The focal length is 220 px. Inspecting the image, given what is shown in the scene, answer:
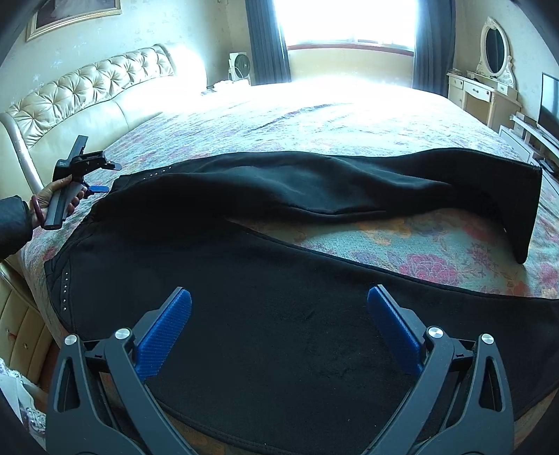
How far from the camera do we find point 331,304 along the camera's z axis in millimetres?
169

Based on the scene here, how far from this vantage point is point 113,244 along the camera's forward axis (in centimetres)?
24.8

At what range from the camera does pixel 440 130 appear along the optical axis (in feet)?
1.40

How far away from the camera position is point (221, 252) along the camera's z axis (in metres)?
0.22

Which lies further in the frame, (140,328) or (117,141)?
(117,141)

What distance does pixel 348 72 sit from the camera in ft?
7.57

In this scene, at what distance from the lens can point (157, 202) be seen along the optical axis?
279 mm

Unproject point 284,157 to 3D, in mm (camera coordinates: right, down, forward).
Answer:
(9, -117, 347)

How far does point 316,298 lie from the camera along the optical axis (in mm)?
175

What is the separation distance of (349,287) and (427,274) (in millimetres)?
87

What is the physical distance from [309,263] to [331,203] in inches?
3.47

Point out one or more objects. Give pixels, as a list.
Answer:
- TV (549, 101)
- tufted cream headboard (86, 91)

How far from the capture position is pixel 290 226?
0.24 m

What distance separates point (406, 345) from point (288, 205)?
202 mm

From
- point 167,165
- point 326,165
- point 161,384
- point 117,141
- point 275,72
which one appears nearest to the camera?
point 161,384

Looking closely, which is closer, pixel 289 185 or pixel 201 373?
pixel 201 373

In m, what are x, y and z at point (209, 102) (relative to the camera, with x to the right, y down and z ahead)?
(-0.404, -0.718, 1.039)

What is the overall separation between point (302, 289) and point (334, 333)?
0.160ft
